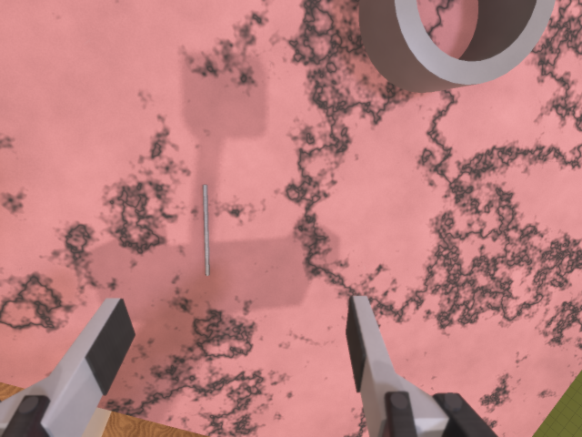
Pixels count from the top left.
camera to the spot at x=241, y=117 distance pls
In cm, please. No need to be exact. Roughly 22 cm.
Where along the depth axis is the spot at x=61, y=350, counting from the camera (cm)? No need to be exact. Roughly 24 cm.
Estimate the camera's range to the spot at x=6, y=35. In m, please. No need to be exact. Roughly 0.19 m.
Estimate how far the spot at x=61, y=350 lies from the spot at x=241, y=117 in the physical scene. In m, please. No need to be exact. Roughly 0.21 m.
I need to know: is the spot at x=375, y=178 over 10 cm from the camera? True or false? True.
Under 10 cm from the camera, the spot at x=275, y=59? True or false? False.
